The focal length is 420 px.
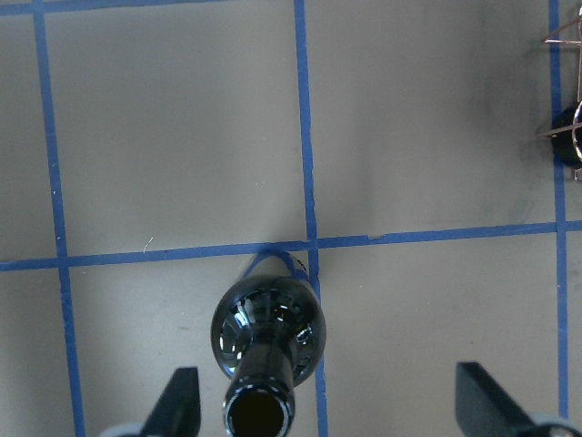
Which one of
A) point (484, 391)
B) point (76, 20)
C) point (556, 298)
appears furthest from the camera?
point (556, 298)

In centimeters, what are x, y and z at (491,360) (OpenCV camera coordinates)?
(19.5, 14.5, 41.9)

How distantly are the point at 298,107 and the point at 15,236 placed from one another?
0.979 feet

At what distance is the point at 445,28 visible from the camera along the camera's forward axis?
399 millimetres

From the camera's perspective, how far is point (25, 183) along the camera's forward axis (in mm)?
400

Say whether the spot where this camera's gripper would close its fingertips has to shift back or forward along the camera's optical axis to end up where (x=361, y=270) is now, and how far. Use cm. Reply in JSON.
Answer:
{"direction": "forward", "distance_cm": 25.2}

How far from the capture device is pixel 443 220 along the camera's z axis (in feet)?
1.344

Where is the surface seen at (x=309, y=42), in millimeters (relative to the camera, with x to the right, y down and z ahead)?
(12, -164, 397)

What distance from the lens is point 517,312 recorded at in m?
0.417

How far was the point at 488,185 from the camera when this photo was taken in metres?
0.408

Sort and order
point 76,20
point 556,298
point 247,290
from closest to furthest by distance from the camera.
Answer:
point 247,290 → point 76,20 → point 556,298

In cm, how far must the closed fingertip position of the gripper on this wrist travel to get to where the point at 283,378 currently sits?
2.6

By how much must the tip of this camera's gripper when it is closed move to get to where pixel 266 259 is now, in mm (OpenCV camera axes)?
(-39, -19, 238)

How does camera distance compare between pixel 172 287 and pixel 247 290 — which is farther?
pixel 172 287

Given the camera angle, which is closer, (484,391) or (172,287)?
(484,391)

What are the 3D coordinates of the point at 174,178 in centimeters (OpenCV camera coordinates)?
(-11.7, -3.5, 40.2)

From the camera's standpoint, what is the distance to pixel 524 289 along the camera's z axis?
416 millimetres

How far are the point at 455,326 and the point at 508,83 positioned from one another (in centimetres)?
24.2

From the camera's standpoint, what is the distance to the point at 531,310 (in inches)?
16.42

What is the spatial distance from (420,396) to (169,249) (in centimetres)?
28.8

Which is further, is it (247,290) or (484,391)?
(247,290)

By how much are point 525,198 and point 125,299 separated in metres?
0.401

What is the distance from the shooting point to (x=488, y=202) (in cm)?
41.0

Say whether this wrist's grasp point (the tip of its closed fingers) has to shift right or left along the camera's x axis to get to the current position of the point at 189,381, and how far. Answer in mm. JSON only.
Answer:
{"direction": "left", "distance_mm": 45}

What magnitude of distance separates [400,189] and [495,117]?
114 mm

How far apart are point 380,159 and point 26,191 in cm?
34.0

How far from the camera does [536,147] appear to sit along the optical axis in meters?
0.407
